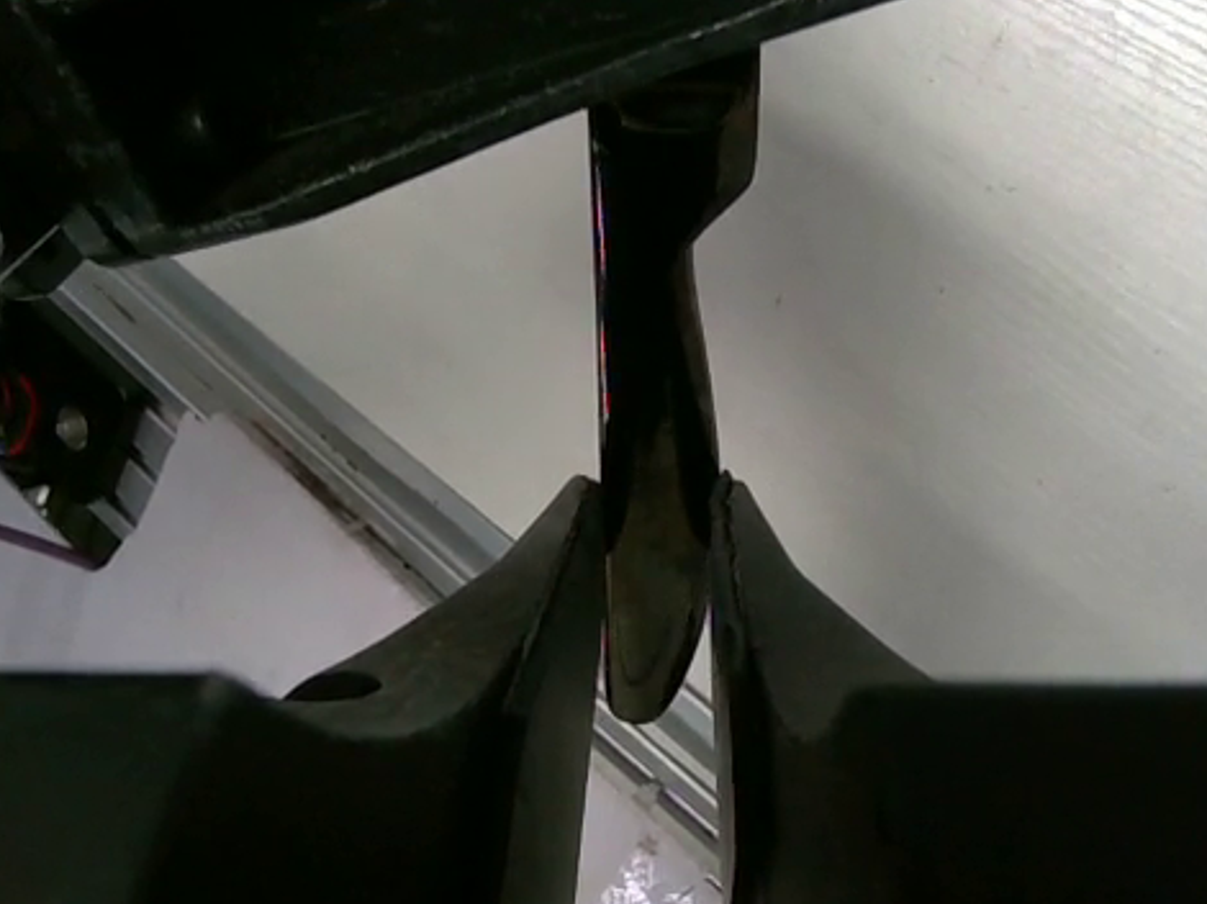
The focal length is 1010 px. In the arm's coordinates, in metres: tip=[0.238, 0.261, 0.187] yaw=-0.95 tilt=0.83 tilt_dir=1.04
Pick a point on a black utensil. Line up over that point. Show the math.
Black utensil: pixel (661, 399)
Spot straight below the gripper: (661, 499)
Offset right in the image ≈ 0.005 m
Offset up in the image ≈ 0.017 m
Image right, in the arm's axes = (cos(yaw), sin(yaw)) = (cos(-0.95), sin(-0.95)) = (0.582, -0.813)
Image up, in the arm's axes = (-sin(yaw), cos(yaw)) = (0.813, 0.582)
Move = offset right × image right + offset up × image up = 0.005 × (0.582, -0.813) + 0.017 × (0.813, 0.582) = (0.017, 0.006) m
Goal = tip + move = (0.238, 0.261) + (0.017, 0.006) = (0.255, 0.267) m
Distance to move = √(0.017² + 0.006²) = 0.018 m
Lined up already (within 0.02 m)? 0.018 < 0.02, so yes
